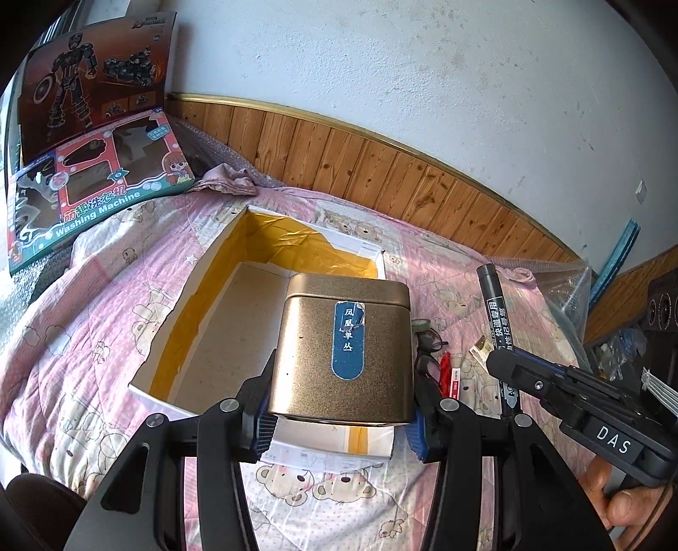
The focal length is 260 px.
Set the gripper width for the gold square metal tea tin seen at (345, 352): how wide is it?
~1.7 inches
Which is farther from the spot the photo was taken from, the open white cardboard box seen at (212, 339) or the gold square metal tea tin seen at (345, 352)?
the open white cardboard box
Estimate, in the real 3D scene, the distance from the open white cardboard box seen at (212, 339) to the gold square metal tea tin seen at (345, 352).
~12.2 inches
